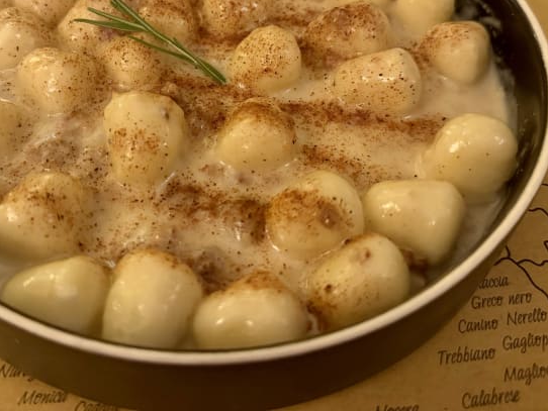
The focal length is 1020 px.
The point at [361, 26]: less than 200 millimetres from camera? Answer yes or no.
no

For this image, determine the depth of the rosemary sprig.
279 millimetres

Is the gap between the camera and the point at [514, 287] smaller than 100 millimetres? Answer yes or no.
no

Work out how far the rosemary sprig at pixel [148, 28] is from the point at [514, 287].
116 millimetres

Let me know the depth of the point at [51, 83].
269 millimetres

